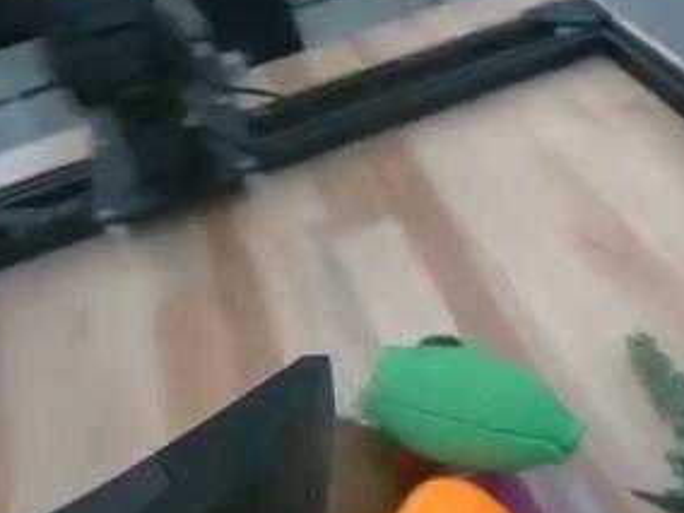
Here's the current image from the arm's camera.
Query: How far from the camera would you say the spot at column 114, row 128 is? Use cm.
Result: 67.7 cm
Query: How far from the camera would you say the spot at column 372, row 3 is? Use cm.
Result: 280.0 cm
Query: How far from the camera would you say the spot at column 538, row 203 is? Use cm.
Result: 52.5 cm
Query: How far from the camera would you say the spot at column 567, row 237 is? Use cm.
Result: 49.2 cm
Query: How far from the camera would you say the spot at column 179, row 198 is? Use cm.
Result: 60.2 cm
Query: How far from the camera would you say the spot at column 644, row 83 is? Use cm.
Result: 59.4 cm
